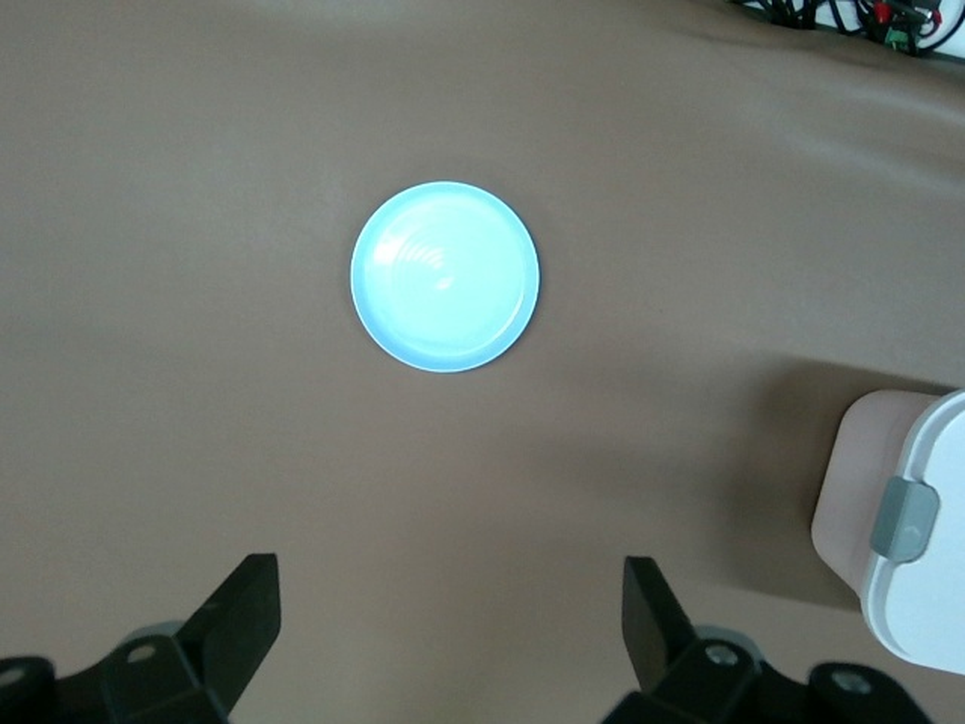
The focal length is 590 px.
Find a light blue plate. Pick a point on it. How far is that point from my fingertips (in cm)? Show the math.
Where the fingertips would meet: at (450, 589), depth ≈ 16.4 cm
Light blue plate: at (444, 260), depth ≈ 58.4 cm
Forward = object depth - fingertip depth = 58.4 - 16.4 = 42.0 cm
Right of the fingertips ≈ -3.3 cm
Down from the fingertips ≈ -17.0 cm
Straight-line distance = √(forward² + right² + down²) = √(42.0² + (-3.3)² + (-17.0)²) = 45.4 cm
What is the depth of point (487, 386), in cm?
60.5
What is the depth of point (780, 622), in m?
0.634
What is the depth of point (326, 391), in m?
0.606
